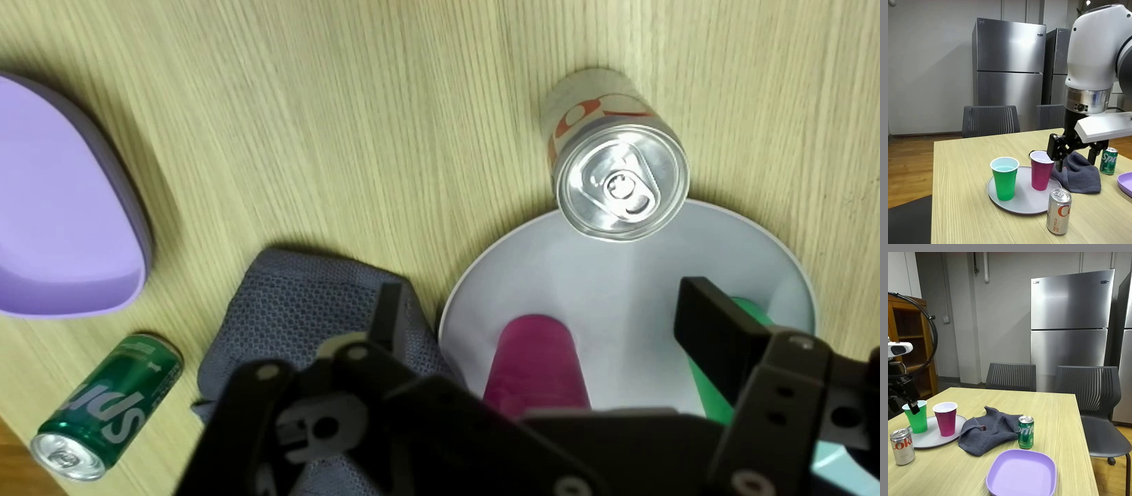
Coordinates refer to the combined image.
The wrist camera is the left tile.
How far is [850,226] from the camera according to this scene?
1.059 feet

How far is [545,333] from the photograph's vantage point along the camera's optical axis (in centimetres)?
36.0

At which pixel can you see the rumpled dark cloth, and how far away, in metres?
(308, 303), 0.376 metres

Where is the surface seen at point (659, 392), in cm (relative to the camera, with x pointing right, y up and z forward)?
(17.3, -11.4, 40.0)

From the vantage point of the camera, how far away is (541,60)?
0.978ft

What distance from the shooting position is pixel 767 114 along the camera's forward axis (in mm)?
297

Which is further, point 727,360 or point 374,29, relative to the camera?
point 374,29

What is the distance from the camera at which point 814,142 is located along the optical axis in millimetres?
300

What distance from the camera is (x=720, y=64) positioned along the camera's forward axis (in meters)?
0.287

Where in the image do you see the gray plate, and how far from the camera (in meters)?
(622, 290), 0.361 meters

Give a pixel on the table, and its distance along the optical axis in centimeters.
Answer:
(357, 150), 34.0 centimeters

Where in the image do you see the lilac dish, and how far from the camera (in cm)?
[59, 200], 38.2 cm

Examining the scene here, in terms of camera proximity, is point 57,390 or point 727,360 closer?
point 727,360

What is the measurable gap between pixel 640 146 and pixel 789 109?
0.500 ft

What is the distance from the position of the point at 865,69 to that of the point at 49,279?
22.96 inches

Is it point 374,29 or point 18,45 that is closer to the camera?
point 374,29

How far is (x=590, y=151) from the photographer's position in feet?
0.691

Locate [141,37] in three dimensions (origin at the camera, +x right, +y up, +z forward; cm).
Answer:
(-18.6, 13.1, 32.1)

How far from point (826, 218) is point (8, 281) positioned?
602 mm

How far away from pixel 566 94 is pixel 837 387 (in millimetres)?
197

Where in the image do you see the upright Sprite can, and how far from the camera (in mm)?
(107,408), 382 mm

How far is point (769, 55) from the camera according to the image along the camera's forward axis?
11.06 inches

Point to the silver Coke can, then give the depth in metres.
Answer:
(618, 181), 0.213 metres
